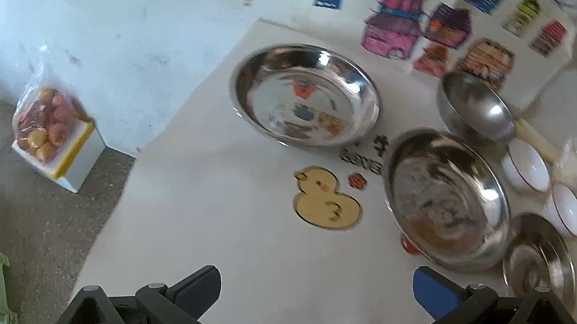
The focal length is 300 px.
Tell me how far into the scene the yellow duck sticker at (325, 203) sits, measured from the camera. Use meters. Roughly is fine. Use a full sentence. The yellow duck sticker at (325, 203) is at a depth of 0.28 m.
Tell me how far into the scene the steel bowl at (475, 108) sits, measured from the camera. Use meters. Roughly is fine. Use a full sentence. The steel bowl at (475, 108) is at a depth of 0.36 m.
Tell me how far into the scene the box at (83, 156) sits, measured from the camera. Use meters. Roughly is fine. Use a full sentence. The box at (83, 156) is at a depth of 0.80 m.
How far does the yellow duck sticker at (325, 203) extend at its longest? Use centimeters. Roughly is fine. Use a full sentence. Based on the photo, the length of the yellow duck sticker at (325, 203) is estimated at 7 cm.
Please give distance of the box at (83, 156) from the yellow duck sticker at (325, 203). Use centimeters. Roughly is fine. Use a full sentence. From the box at (83, 156) to the yellow duck sticker at (325, 203) it is 98 cm.
